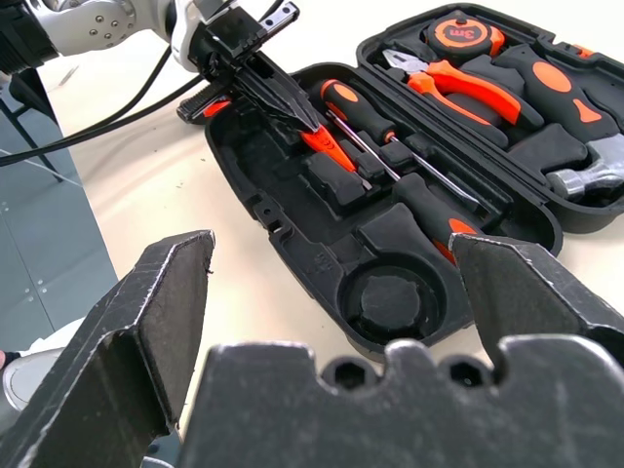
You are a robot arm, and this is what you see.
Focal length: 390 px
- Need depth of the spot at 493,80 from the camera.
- 299 millimetres
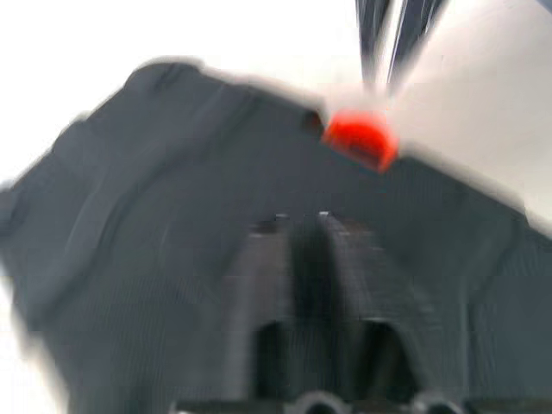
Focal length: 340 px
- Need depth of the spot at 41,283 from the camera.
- 129 millimetres
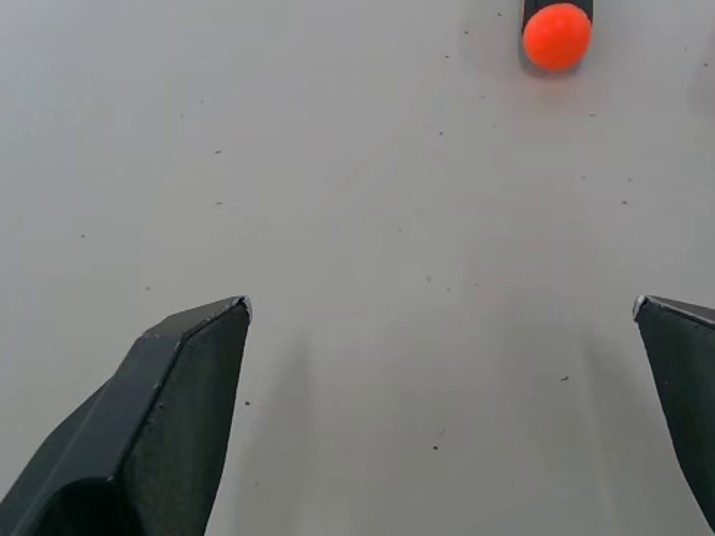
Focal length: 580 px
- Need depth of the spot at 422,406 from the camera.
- 141 millimetres
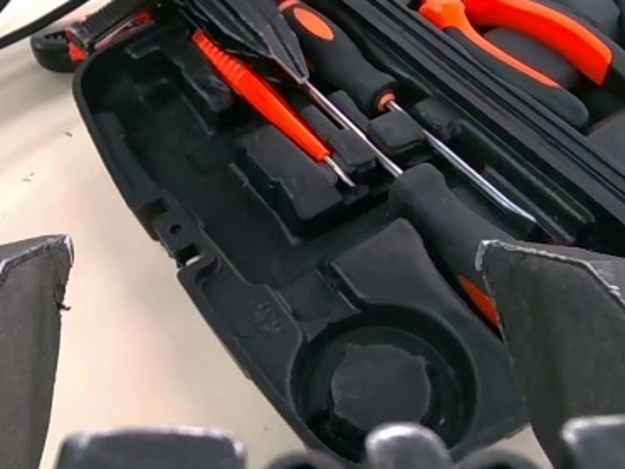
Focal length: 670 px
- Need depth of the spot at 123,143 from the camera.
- 283 millimetres
